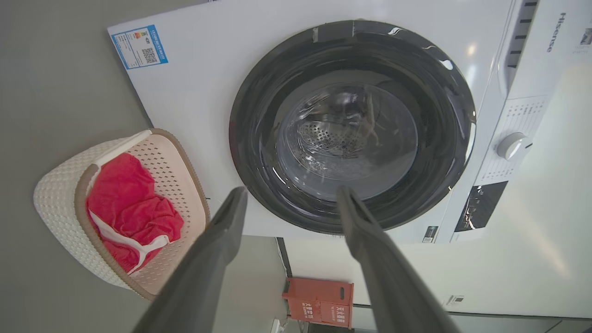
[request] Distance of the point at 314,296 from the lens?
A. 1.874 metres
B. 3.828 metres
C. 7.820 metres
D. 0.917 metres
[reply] A
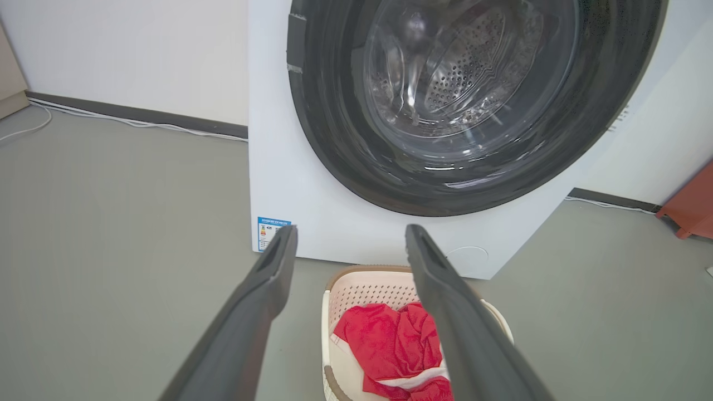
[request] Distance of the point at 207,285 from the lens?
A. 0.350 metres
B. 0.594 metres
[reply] B
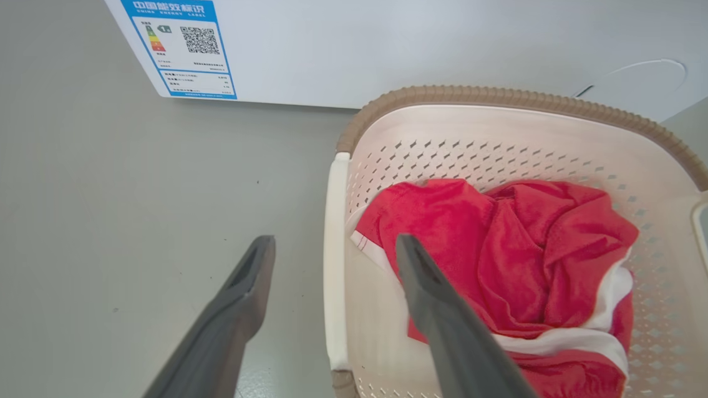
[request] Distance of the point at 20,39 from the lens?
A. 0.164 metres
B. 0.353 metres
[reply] B
